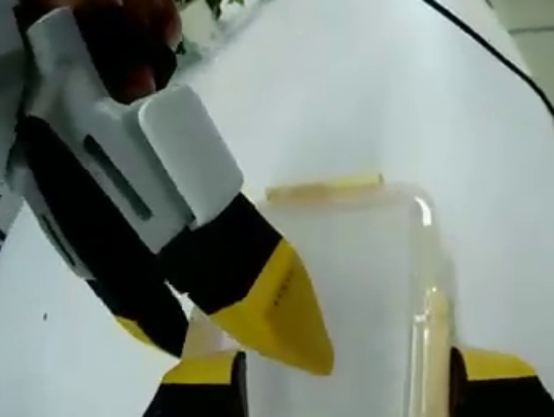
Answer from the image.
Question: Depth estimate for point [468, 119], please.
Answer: It's about 0.233 m away.

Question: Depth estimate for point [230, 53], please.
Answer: It's about 0.572 m away.

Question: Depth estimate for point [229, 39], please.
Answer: It's about 0.639 m away.

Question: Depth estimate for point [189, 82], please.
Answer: It's about 0.582 m away.

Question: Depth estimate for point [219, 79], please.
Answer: It's about 0.515 m away.

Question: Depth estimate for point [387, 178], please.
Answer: It's about 0.241 m away.

